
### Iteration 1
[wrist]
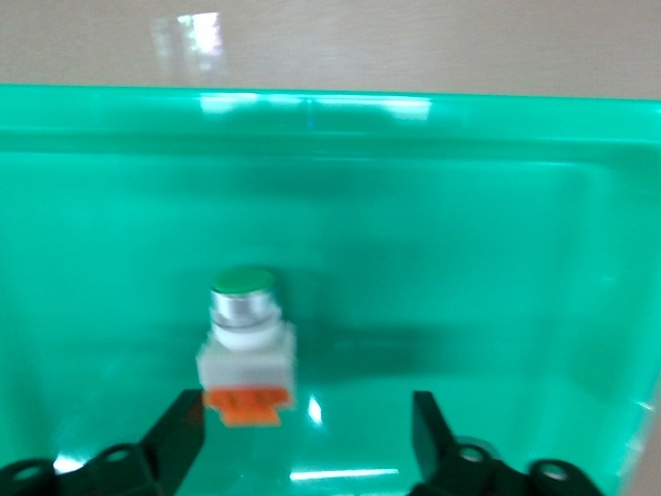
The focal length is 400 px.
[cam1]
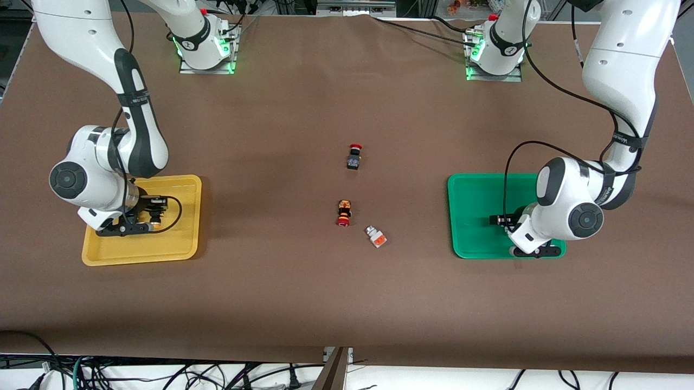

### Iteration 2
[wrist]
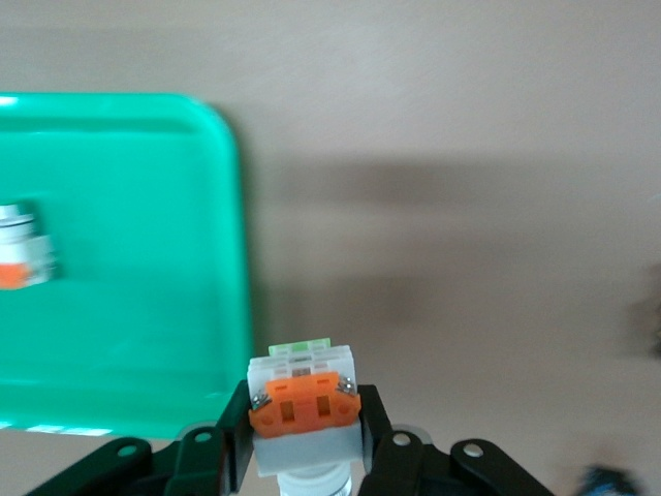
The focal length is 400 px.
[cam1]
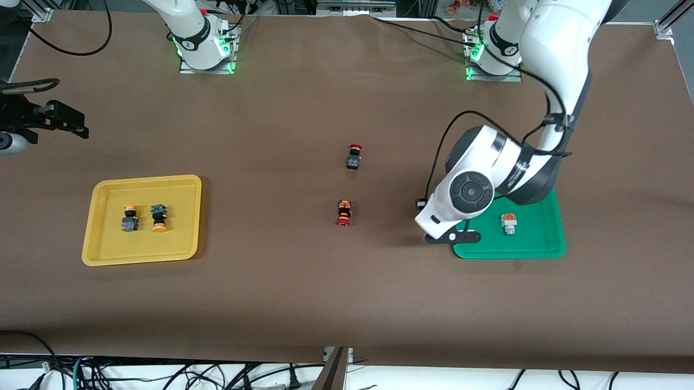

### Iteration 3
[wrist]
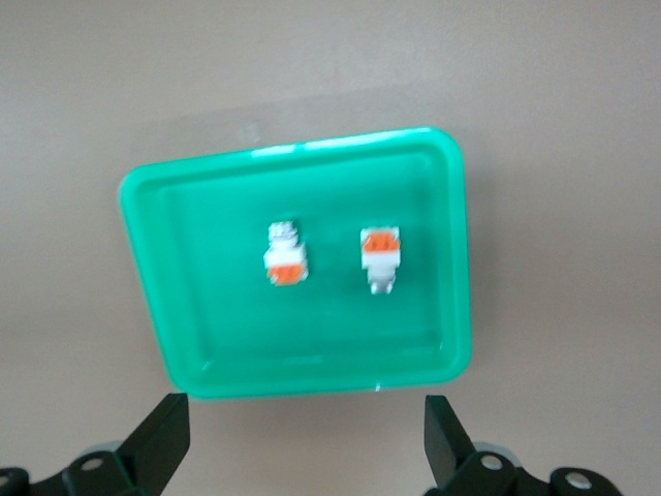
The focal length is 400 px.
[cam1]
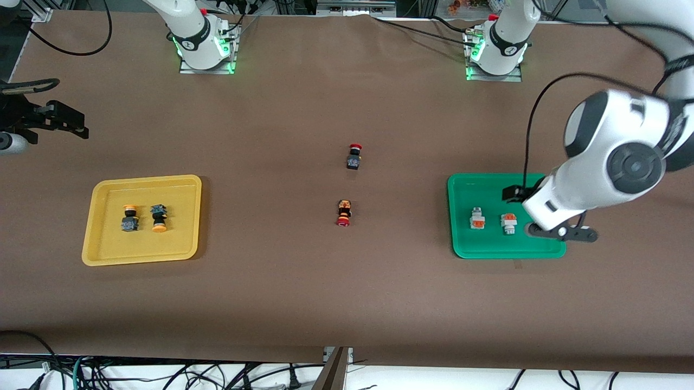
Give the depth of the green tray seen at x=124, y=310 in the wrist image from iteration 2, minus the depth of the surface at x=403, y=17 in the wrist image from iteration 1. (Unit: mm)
179
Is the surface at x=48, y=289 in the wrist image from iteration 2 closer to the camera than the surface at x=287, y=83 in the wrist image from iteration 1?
No
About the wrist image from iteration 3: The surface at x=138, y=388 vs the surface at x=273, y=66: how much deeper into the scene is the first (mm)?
113
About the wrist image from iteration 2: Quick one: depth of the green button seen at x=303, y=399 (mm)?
128
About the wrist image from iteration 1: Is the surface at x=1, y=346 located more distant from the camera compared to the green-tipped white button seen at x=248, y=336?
Yes
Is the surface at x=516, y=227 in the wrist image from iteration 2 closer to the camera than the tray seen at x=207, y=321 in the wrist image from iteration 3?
Yes
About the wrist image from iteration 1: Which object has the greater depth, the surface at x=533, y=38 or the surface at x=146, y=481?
surface at x=533, y=38
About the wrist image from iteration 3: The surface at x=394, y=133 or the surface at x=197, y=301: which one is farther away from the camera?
surface at x=197, y=301
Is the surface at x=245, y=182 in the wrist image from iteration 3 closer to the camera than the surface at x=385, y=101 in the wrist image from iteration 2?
No
